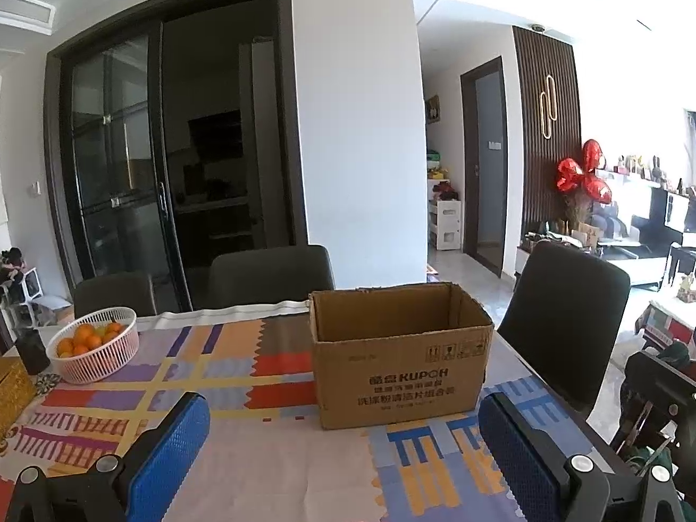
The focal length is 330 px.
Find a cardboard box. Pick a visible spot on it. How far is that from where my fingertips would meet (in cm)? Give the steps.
Where the fingertips would meet: pixel (343, 387), depth ~ 13.1 cm
Cardboard box: pixel (399, 361), depth ~ 38.5 cm
Forward = object depth - fingertip depth = 38.5 - 13.1 = 25.4 cm
Right of the fingertips ~ 6.7 cm
Down from the fingertips ~ 3.6 cm
Straight-line distance = sqrt(forward**2 + right**2 + down**2) = sqrt(25.4**2 + 6.7**2 + 3.6**2) = 26.5 cm
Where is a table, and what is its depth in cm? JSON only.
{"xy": [263, 478], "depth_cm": 35.9}
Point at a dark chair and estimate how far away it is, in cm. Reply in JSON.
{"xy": [569, 323], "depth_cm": 72.8}
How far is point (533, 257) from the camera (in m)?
0.871
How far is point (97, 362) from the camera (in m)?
0.525
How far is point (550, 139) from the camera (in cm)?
203.6
